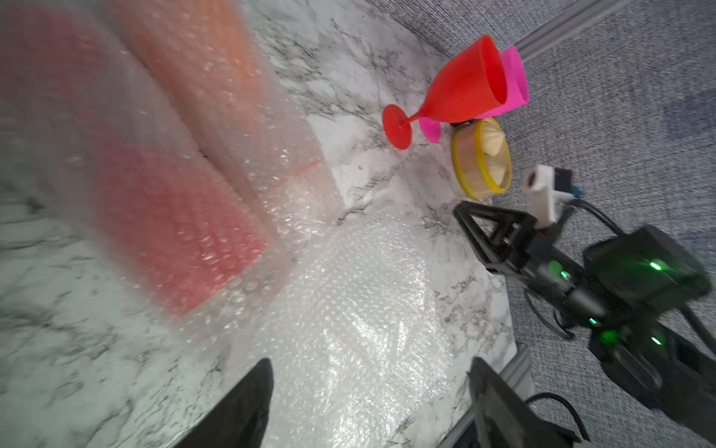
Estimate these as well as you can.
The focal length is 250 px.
Question: Depth of pixel <136, 391> from the viewer? Answer in m. Number only.
Answer: 0.187

Question: How far does the camera sit from pixel <421, 14>? Answer in m. Number only.
Answer: 0.495

Question: What's the camera depth reading for pixel <625, 323>? Answer in m. Number only.
Answer: 0.261

Question: Distance of pixel <620, 365> from the lens? Answer in m. Number only.
Answer: 0.256

Question: how far away is pixel <460, 164> from the camera in this shot
Answer in m. Number only.
Answer: 0.531

